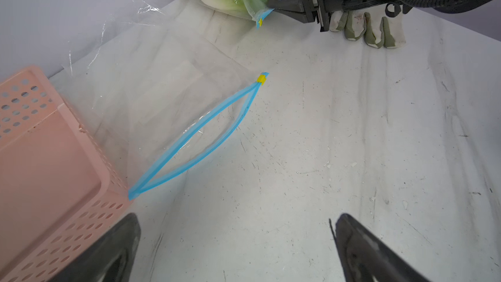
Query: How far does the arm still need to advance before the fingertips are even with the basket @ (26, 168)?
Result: 178mm
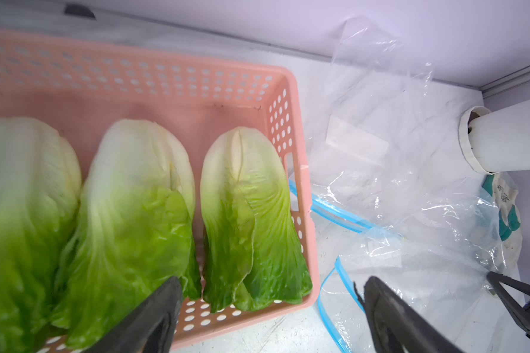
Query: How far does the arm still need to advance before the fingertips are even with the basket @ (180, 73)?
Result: 182mm
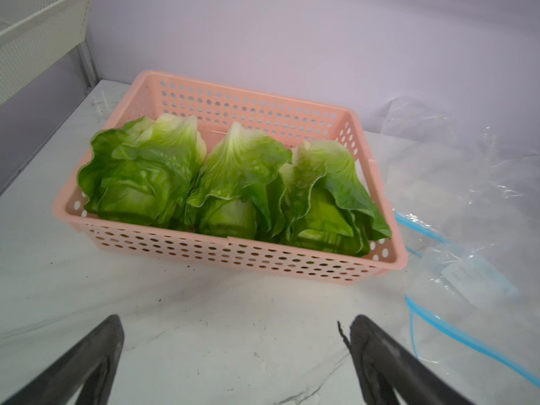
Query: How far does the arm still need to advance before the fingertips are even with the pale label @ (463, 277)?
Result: 172mm
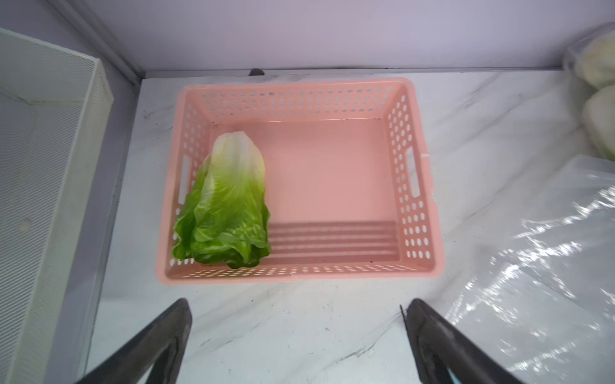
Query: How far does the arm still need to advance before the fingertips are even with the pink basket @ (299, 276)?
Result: 116mm
